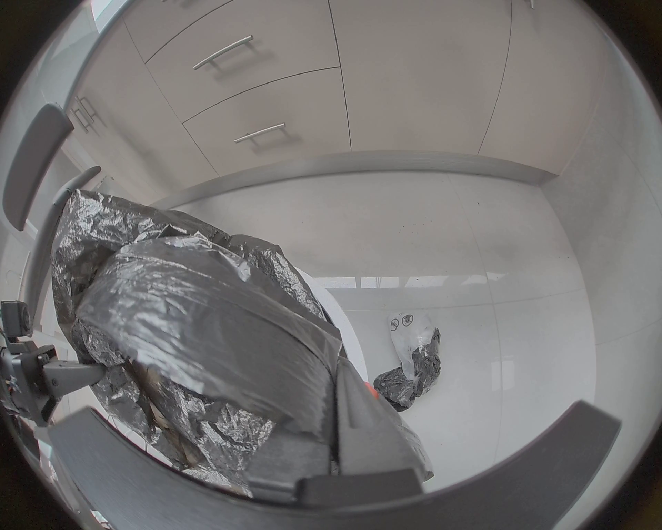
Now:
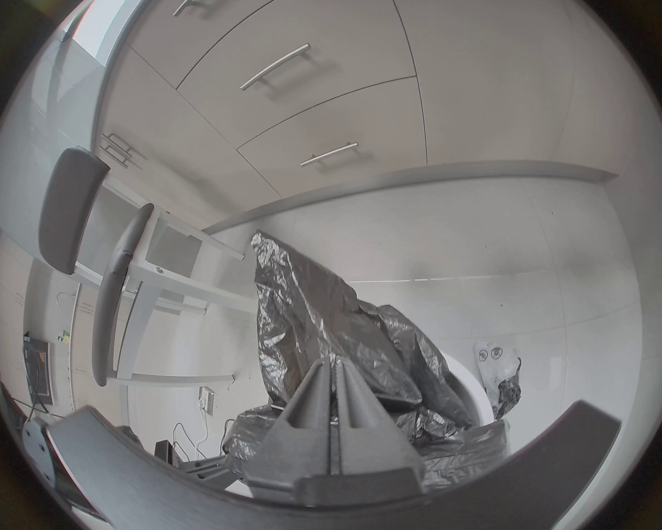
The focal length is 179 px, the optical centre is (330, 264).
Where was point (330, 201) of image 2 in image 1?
[266, 185]
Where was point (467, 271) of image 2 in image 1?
[382, 246]
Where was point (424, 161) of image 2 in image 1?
[348, 147]
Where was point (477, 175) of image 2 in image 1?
[404, 168]
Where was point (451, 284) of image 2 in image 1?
[365, 258]
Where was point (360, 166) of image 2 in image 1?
[289, 148]
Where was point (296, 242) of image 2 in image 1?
[227, 221]
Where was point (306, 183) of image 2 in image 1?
[241, 162]
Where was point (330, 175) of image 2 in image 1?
[262, 155]
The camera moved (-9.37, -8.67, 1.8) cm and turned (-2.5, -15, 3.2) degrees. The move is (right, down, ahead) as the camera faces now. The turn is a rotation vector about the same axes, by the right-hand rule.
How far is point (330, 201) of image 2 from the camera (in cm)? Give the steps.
Same point in image 1: (266, 185)
Lens distortion: too large to triangulate
Estimated depth: about 63.5 cm
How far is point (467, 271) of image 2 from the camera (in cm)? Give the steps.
Same point in image 1: (382, 246)
Lens distortion: too large to triangulate
Estimated depth: about 36.4 cm
